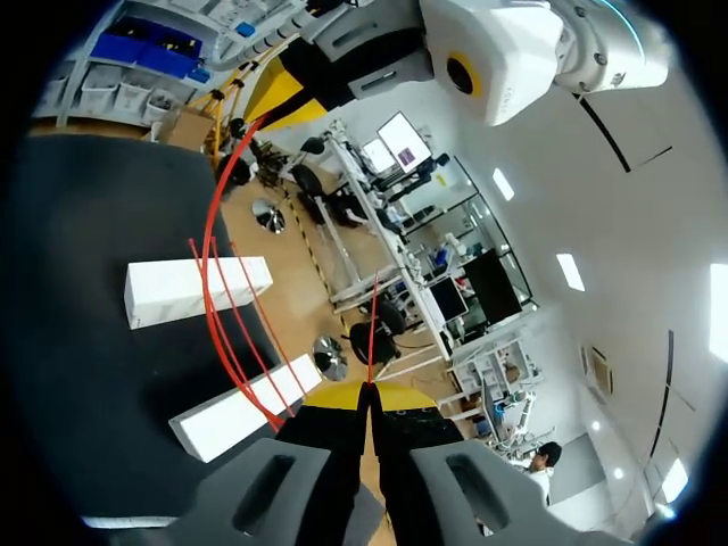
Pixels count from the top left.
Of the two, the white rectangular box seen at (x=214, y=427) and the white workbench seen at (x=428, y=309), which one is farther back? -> The white workbench is further.
